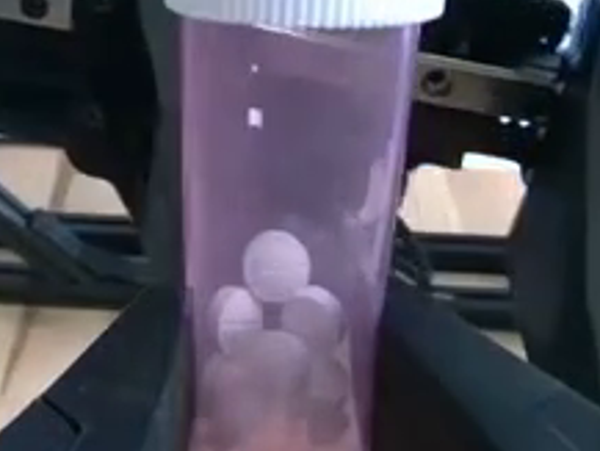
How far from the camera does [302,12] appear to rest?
0.254 ft

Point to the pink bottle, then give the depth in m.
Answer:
(277, 219), 0.087 m

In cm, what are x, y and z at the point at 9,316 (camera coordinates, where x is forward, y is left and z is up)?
(54.6, 18.1, -5.7)

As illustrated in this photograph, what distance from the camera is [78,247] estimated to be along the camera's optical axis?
0.55 meters

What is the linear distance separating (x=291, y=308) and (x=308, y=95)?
2.2 centimetres

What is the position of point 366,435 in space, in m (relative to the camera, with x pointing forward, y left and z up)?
(0.099, -0.007, -0.022)

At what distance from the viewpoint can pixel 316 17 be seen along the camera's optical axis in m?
0.08

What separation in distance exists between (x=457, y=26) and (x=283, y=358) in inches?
3.96

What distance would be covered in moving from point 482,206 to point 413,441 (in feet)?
2.07

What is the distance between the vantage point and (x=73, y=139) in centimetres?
17.8

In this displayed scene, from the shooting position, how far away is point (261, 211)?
0.09 metres

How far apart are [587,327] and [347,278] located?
0.05 m

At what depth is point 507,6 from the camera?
0.17 meters

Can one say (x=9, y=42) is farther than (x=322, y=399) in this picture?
Yes

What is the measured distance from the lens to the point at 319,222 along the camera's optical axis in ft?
0.29

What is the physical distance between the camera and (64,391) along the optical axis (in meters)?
0.07
